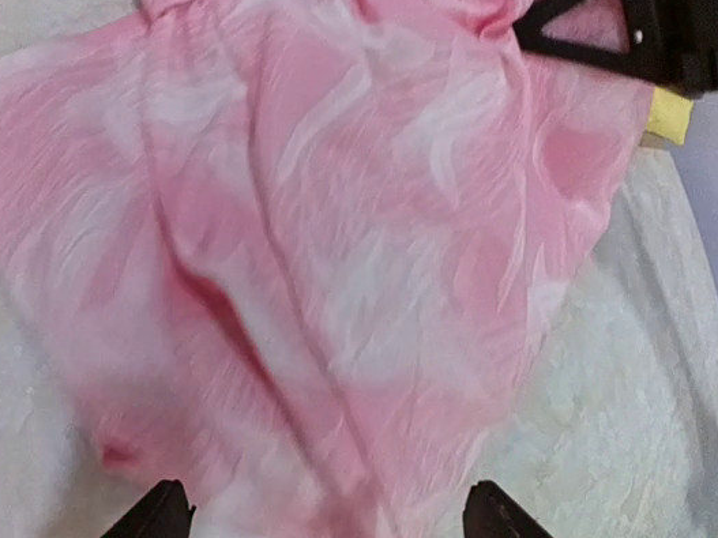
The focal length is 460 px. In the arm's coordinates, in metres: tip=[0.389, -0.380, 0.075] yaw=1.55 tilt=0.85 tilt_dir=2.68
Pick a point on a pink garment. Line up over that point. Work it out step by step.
Pink garment: at (342, 263)
Going straight down, the gripper lands at: (255, 480)
Error right in the image ≈ 0.024 m
Error up in the image ≈ 0.074 m
Image right, in the arm's axes = (cos(yaw), sin(yaw)) = (cos(1.55), sin(1.55)) = (0.021, 1.000)
Image up, in the arm's axes = (-sin(yaw), cos(yaw)) = (-1.000, 0.021)
Move = error right × image right + error up × image up = 0.024 × (0.021, 1.000) + 0.074 × (-1.000, 0.021) = (-0.073, 0.026) m
New position = tip + move = (0.389, -0.380) + (-0.073, 0.026) = (0.316, -0.354) m
Length of the move = √((-0.073)² + 0.026²) = 0.077 m
Lined up before the move (within 0.02 m)? 0.077 ≥ 0.02, so no
